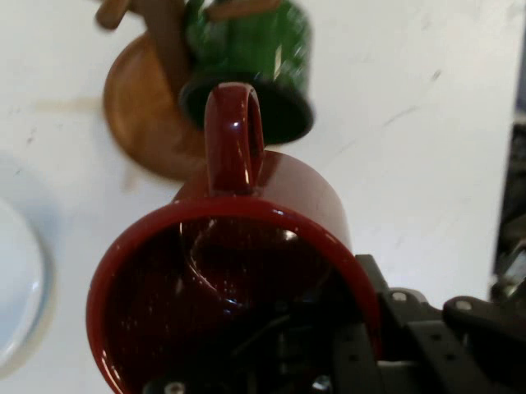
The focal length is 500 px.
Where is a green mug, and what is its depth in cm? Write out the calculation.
Position in the image: (251, 41)
Edges: (195, 71), (308, 71)
Apparent span = 308 − 195 = 113 px
Real span ≈ 7.2 cm
Distance = focal length × real span / apparent span = 500 × 7.2 / 113 = 31.9 cm
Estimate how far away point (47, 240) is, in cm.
40.9
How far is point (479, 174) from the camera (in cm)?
41.7
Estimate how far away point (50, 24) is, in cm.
45.4
